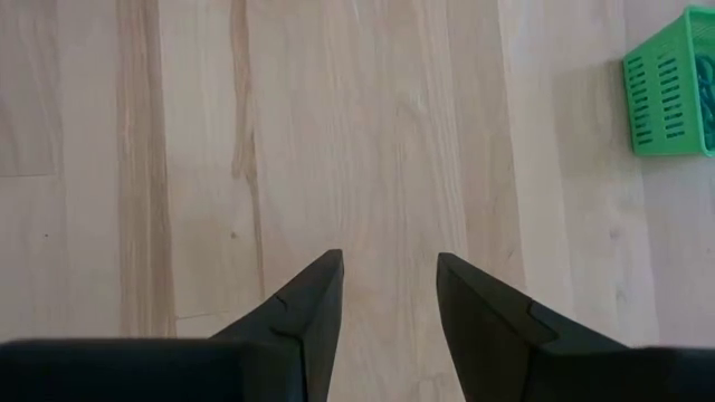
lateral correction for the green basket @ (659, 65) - right
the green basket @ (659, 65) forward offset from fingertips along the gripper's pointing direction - 20.8 centimetres
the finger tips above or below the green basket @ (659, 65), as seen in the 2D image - below
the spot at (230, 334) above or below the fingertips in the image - below
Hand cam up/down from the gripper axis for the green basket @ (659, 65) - up
